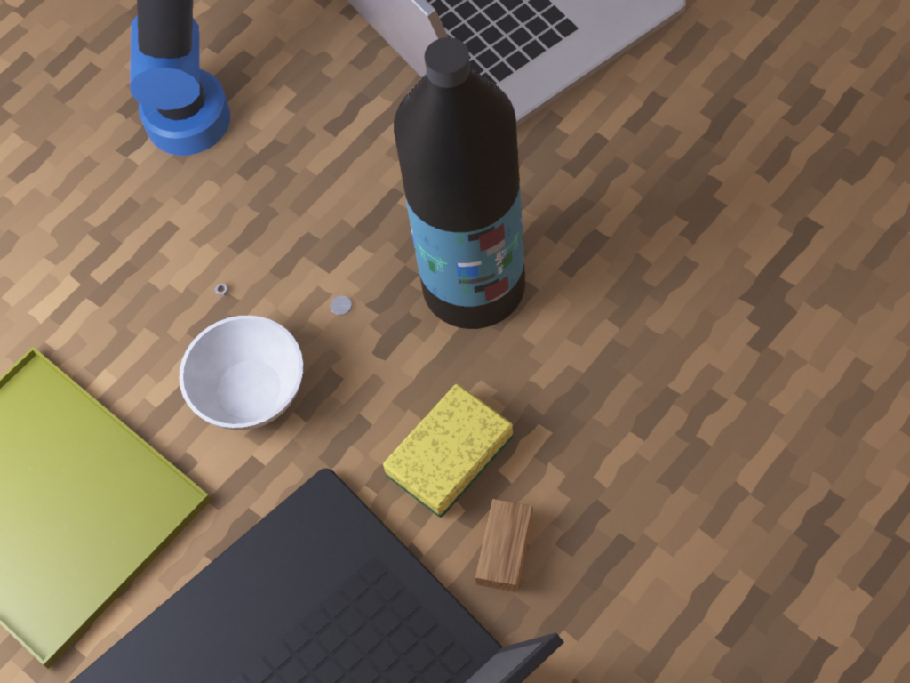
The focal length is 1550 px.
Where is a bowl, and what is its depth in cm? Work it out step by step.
Position in the image: (241, 373)
Edges: (199, 415), (285, 329)
Size in the image = sqrt((285 - 199)**2 + (415 - 329)**2) = 122 px
Actual size ~ 9.8 cm
Depth = focal length * actual size / size in the image = 1550 * 9.8 / 122 = 124.5 cm
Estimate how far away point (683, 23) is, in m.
1.425
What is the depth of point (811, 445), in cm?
122.7
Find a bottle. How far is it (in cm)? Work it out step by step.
Position in the image: (462, 189)
Edges: (403, 186), (519, 179)
Size in the image = sqrt((519 - 403)**2 + (186 - 179)**2) = 116 px
Actual size ~ 8.6 cm
Depth = focal length * actual size / size in the image = 1550 * 8.6 / 116 = 114.9 cm
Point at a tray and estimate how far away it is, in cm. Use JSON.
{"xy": [75, 507], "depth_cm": 124.3}
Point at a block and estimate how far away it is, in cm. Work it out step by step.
Position in the image: (504, 545)
Edges: (495, 588), (513, 503)
Size in the image = sqrt((513 - 495)**2 + (588 - 503)**2) = 87 px
Actual size ~ 6.8 cm
Depth = focal length * actual size / size in the image = 1550 * 6.8 / 87 = 121.1 cm
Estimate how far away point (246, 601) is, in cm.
118.8
